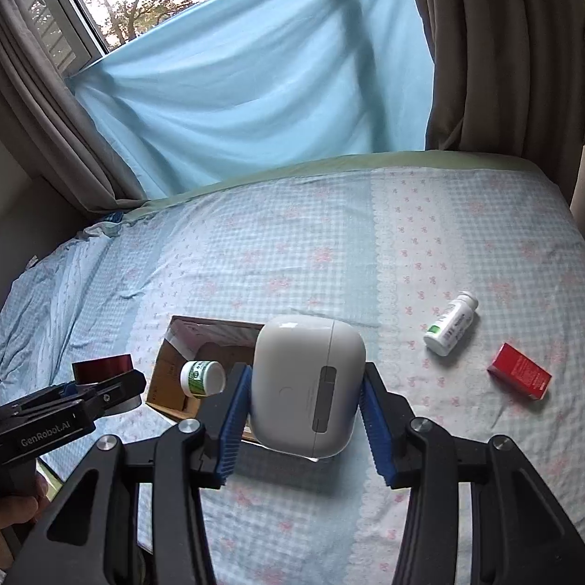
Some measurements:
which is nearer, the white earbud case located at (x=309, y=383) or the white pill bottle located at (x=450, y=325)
Going with the white earbud case.

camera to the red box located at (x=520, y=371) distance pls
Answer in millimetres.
Its depth is about 308 mm.

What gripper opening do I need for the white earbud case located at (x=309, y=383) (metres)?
The white earbud case located at (x=309, y=383): about 0.04 m.

